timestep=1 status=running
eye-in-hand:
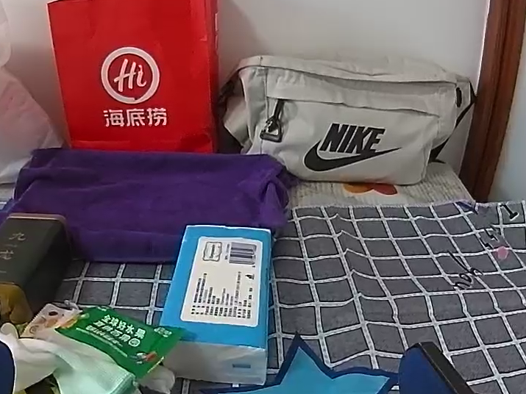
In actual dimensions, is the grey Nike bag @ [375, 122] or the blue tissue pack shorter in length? the blue tissue pack
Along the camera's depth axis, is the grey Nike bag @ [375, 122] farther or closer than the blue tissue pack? farther
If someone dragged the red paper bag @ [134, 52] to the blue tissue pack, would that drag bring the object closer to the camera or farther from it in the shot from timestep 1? closer
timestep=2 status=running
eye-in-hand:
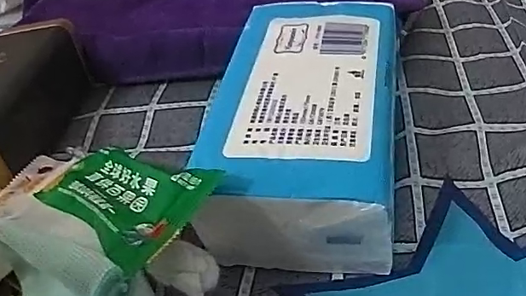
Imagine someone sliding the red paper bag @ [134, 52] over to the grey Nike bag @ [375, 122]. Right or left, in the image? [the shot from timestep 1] right
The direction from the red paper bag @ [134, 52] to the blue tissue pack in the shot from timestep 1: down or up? down
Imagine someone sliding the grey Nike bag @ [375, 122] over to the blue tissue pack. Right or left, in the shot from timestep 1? left
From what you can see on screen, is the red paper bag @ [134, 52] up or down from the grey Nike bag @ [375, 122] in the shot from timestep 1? up
